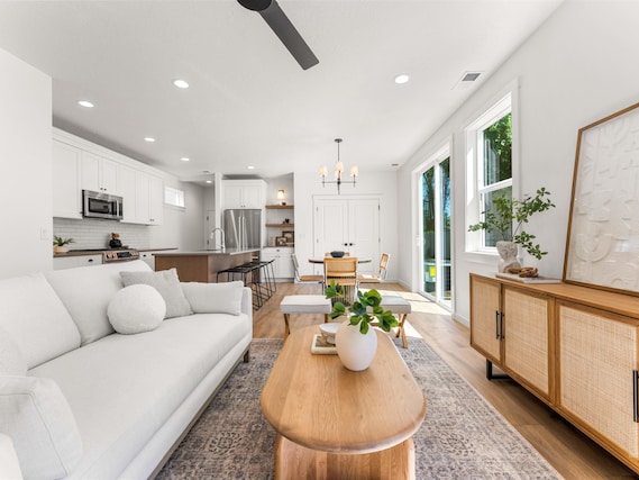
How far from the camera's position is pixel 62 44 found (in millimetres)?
2371

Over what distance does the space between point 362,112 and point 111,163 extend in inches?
164

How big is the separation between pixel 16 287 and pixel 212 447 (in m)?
1.26

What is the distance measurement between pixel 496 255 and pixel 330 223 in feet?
14.8

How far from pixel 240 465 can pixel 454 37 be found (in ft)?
10.3

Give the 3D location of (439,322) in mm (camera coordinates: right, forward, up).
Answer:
(1530, 3620, -1041)

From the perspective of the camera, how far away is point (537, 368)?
1.61m

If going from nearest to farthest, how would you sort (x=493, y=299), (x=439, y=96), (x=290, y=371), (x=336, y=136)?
1. (x=290, y=371)
2. (x=493, y=299)
3. (x=439, y=96)
4. (x=336, y=136)

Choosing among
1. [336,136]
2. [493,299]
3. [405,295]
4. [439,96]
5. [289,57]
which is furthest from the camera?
[405,295]

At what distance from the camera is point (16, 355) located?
1138 millimetres

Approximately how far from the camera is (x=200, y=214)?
829 centimetres

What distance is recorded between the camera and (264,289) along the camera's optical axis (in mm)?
6198

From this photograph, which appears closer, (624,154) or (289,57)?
(624,154)

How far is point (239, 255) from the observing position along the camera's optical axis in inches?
219

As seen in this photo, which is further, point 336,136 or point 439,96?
point 336,136

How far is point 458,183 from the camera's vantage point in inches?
140

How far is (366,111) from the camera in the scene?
141 inches

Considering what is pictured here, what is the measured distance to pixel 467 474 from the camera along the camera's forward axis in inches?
49.7

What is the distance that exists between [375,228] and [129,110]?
5.21 meters

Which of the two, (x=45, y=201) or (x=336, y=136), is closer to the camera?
(x=45, y=201)

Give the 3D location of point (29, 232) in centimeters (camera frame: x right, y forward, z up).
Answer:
(-270, 272, 7)

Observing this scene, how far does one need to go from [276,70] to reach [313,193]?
14.1ft

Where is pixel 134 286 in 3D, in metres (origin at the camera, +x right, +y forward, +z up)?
(-1.23, 1.93, -0.31)
